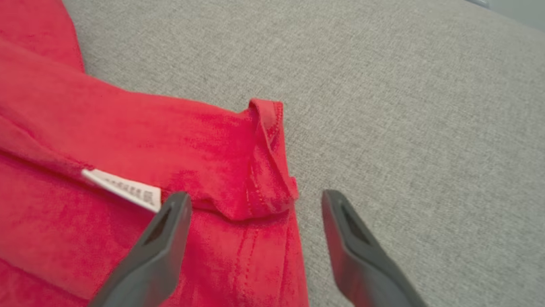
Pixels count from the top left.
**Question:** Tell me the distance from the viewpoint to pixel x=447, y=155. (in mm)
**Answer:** 182 millimeters

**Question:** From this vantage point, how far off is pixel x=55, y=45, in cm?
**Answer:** 17.9 centimeters

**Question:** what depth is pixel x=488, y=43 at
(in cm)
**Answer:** 25.8 centimeters

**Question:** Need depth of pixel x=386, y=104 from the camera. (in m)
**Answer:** 0.198 meters

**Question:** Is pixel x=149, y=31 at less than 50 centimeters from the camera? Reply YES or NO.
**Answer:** YES

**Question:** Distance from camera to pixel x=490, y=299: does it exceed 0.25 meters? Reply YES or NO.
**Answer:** NO

